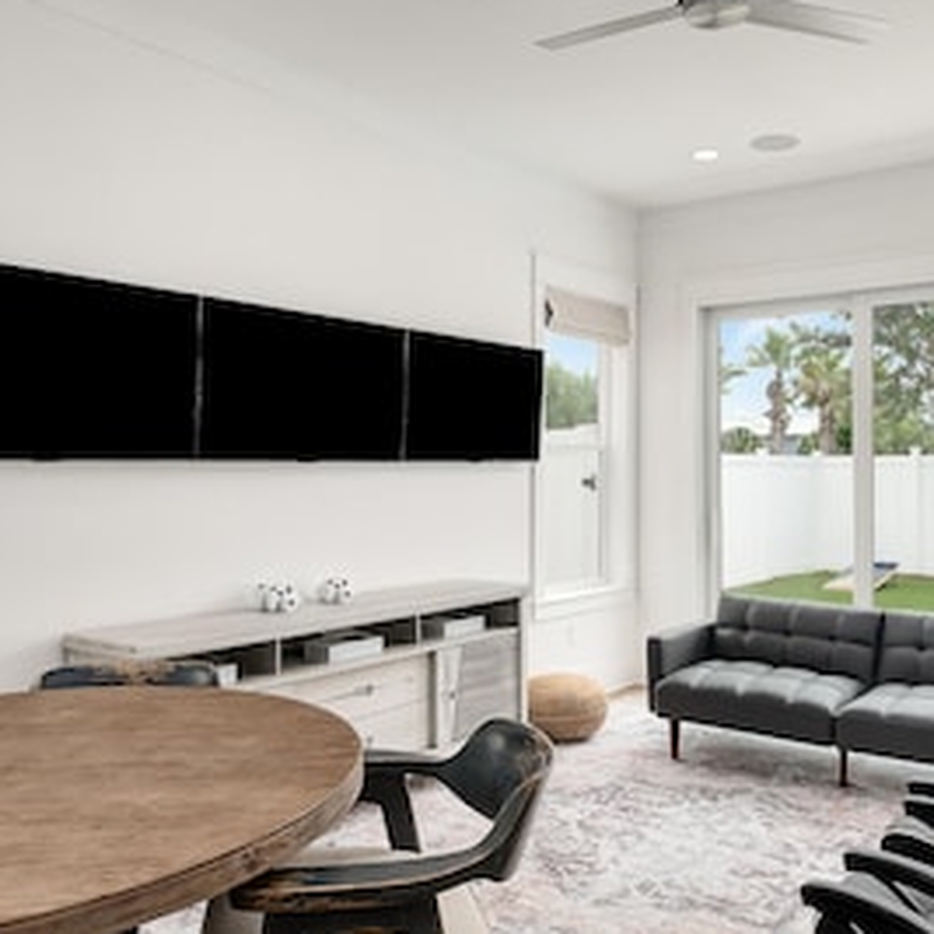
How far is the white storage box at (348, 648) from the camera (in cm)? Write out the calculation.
Endpoints: (303, 652), (385, 645)
Real span ~ 31.2 cm
Apparent span = sqrt((385 - 303)**2 + (652 - 645)**2) = 82 px
Focal length ~ 1040 px
Depth = focal length * real span / apparent span = 1040 * 31.2 / 82 = 395.7 cm
